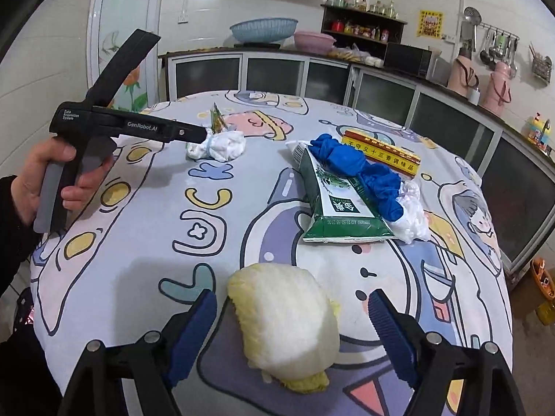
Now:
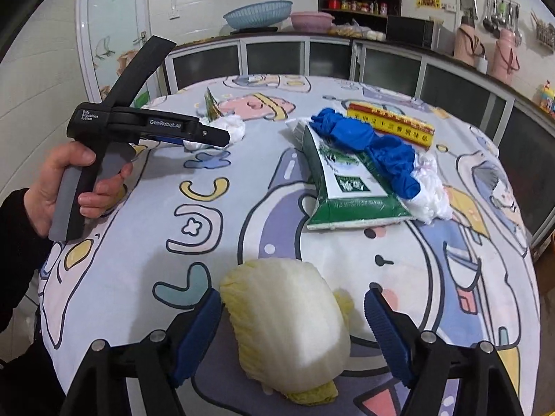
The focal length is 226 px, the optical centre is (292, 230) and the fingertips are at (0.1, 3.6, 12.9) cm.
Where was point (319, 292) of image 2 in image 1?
[316, 295]
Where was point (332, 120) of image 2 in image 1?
[329, 146]
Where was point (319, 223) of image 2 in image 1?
[314, 237]
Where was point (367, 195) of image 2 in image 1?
[357, 216]
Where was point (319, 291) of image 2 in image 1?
[316, 294]
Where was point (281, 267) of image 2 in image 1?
[283, 271]
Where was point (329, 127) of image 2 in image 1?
[327, 153]
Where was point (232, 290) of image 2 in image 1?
[239, 288]
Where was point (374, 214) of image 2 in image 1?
[362, 233]
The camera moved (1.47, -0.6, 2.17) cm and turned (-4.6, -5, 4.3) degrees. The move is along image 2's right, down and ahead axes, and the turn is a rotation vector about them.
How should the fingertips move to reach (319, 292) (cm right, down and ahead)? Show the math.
In image 1: (316, 295)
Lens distortion: small
Corrected for the turn = (316, 295) rotated by (4.6, 5, -4.3) degrees = (340, 274)
Disparity in x = 340 - 319 = 21 px
Pixels from centre = 340 - 292 = 48 px
Depth = (focal length * move right - pixels from centre * move ahead) / disparity = (226 * 1.47 - 48 * 2.17) / 21 = (332.22 - 104.16) / 21 = 228.06 / 21 = 10.9 cm
Right of the camera = (x - centre x) * depth / focal length = (319 - 292) * 10.9 / 226 = 1.3 cm
Down from the camera = (y - centre y) * depth / focal length = (292 - 230) * 10.9 / 226 = 3.0 cm
From the fingertips = (right, down, depth) - fingertips = (1.3, 3.0, 10.9) - (0.1, 3.6, 12.9) = (1.2, -0.6, -2.0) cm
Between the fingers? maybe
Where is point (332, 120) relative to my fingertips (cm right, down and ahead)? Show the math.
In image 1: (329, 146)
Lens distortion: too large to triangulate
Depth: about 20.9 cm
Right of the camera: about 4.0 cm
Down from the camera: about -11.2 cm
From the fingertips = (right, down, depth) - fingertips = (4.0, -11.2, 20.9) - (0.1, 3.6, 12.9) = (3.9, -14.8, 8.0) cm
Between the fingers? no
